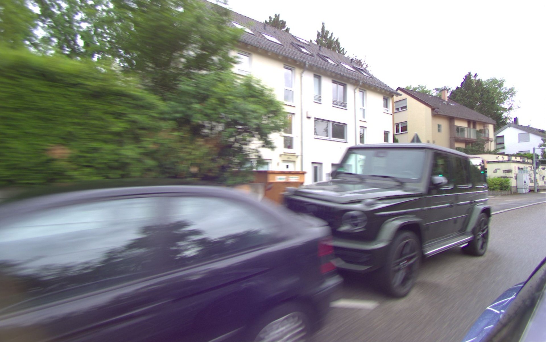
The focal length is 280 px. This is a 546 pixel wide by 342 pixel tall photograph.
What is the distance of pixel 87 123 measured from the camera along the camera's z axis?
16.8 ft

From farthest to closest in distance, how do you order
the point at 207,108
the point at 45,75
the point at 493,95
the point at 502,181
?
the point at 493,95 > the point at 502,181 > the point at 207,108 > the point at 45,75

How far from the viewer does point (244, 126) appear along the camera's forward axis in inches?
280

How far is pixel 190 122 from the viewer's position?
7.58 metres

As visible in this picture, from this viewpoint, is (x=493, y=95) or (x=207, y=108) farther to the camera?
(x=493, y=95)

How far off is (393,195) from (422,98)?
32.5 m

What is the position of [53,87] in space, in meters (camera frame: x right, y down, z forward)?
(-3.68, -1.32, 4.81)

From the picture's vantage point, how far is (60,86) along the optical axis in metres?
4.89

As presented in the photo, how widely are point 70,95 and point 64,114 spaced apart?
1.08 feet

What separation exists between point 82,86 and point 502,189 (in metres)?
24.5

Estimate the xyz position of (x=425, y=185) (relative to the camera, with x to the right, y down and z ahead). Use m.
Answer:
(2.17, 0.24, 3.92)

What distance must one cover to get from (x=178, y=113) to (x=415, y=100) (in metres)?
31.8

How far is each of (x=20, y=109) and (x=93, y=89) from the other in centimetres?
110

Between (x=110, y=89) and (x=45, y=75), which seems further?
(x=110, y=89)

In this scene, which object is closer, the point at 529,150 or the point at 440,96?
the point at 440,96

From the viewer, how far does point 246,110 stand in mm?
6758

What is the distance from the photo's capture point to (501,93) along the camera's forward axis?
73.0 m

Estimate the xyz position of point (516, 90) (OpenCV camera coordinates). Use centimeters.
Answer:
(6352, -1912, 7259)

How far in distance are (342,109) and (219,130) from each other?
14.2 meters

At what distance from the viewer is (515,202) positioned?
13700 mm

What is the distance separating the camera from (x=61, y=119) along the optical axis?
4.86 m

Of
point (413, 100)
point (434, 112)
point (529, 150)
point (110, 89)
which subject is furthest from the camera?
point (529, 150)

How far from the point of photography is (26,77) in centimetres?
459
